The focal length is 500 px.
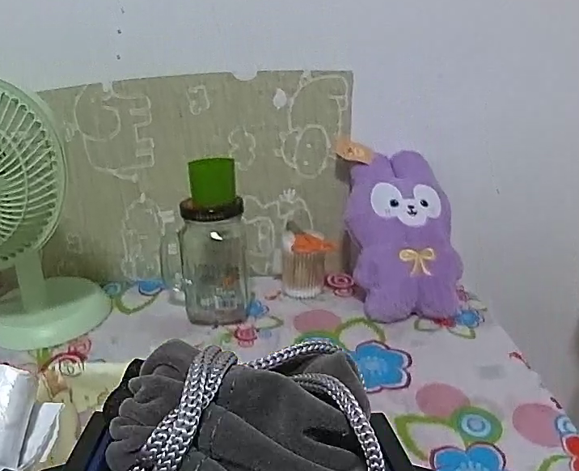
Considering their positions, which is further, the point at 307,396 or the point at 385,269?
the point at 385,269

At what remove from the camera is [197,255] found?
543mm

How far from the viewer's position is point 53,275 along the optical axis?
2.260ft

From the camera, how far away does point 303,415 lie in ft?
0.309

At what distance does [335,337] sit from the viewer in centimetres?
54.4

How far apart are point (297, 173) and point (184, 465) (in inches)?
23.69

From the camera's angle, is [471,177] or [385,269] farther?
[471,177]

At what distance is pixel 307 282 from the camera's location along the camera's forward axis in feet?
2.087

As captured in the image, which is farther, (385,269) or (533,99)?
(533,99)

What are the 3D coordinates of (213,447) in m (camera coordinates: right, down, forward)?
(-0.014, 0.041, 0.089)

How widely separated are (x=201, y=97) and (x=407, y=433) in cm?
47.3

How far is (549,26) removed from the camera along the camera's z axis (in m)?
0.627

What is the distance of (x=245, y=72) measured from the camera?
0.625m

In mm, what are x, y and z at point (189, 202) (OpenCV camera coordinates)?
(-113, -38, 560)

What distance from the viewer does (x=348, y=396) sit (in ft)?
0.319

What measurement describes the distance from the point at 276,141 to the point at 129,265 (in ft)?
0.896

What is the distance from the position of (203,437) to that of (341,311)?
1.720 ft
